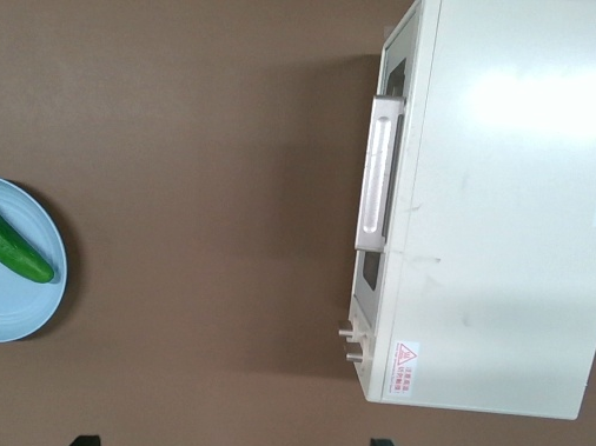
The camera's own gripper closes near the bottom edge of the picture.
> Report fingertip-to-white oven casing at [515, 170] range. [cm] Answer in JSON.
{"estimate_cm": 33.7}
> Report fingertip-to-handle at [386, 106] range. [cm] Answer in JSON.
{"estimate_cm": 32.2}
